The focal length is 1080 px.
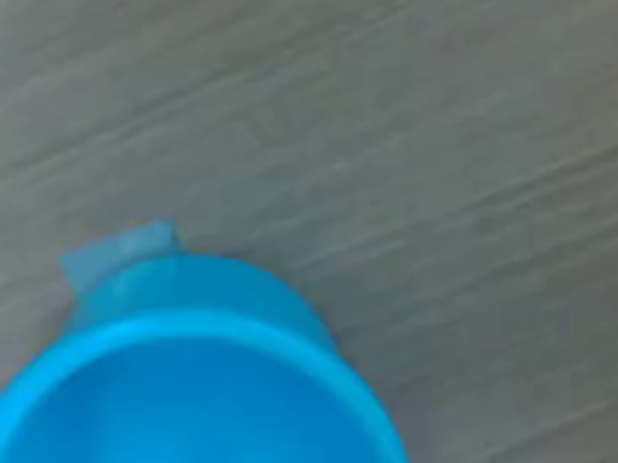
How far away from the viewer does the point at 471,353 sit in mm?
314

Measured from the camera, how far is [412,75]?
29.2cm

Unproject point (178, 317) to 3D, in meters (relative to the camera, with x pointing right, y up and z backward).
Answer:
(-0.027, -0.018, -0.227)

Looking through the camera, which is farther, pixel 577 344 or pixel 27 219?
pixel 577 344

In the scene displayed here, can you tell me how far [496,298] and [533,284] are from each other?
0.43 inches

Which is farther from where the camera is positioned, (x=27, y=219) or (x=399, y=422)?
(x=399, y=422)

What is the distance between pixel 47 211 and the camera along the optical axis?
0.960 ft

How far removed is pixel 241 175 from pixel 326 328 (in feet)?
0.165

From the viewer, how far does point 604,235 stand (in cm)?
30.8

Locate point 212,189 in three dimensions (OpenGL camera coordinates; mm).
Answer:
(-26, 11, -295)

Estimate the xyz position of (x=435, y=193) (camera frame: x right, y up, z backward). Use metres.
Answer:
(0.034, 0.010, -0.301)

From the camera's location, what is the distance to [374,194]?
0.299m

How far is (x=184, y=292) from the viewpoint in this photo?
249 mm

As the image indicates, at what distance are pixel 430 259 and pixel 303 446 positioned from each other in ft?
0.207

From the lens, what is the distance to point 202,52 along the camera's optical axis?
0.936ft

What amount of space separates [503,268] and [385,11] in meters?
0.078

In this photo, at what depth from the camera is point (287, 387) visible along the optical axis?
0.984 ft

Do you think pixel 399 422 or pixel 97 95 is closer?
pixel 97 95

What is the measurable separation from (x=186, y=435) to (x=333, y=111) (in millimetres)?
100

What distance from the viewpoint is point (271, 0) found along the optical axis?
0.930ft

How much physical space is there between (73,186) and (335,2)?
0.280ft
